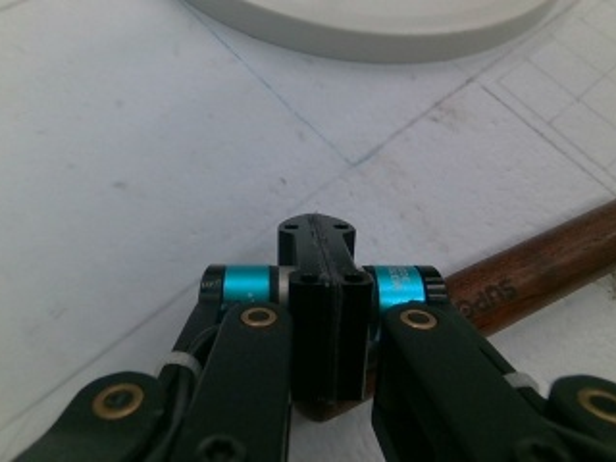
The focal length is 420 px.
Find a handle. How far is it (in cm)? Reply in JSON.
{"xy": [566, 247], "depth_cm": 11.5}
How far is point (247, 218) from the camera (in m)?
0.123
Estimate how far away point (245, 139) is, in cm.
13.5
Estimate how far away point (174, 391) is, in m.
0.061
